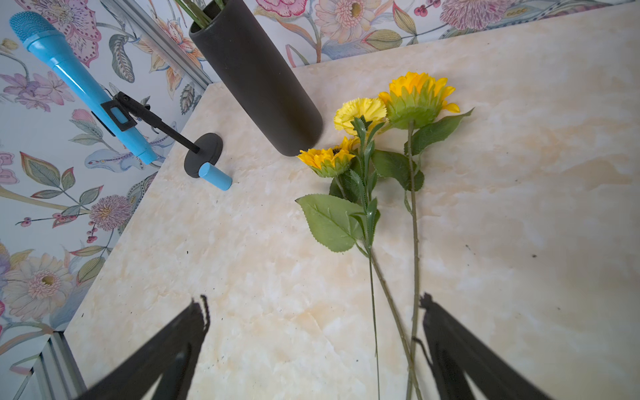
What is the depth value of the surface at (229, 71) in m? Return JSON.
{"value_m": 0.261}
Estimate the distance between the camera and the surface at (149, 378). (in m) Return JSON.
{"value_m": 0.066}
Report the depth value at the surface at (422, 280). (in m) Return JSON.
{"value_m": 0.243}
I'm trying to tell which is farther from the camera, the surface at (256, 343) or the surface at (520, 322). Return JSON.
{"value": "surface at (256, 343)"}
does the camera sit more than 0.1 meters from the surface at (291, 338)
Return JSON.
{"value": true}
